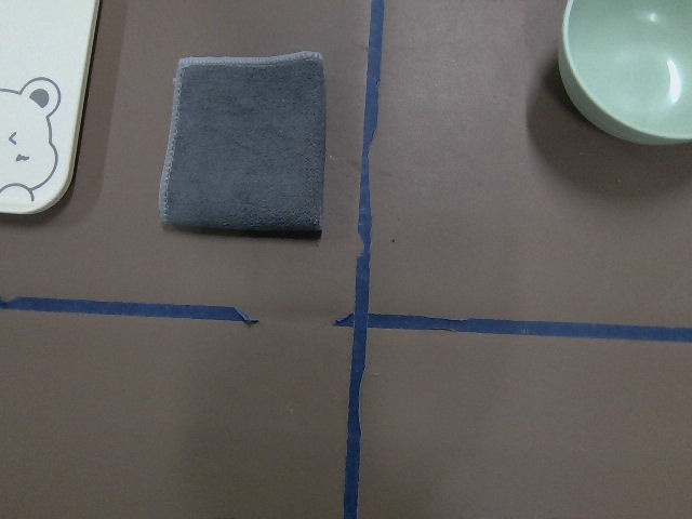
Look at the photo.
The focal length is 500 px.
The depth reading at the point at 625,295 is 343 mm.
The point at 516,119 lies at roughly 364 mm from the camera.
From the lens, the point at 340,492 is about 340 mm away.
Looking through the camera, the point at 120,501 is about 348 mm away.
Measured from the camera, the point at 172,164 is 363 mm away.
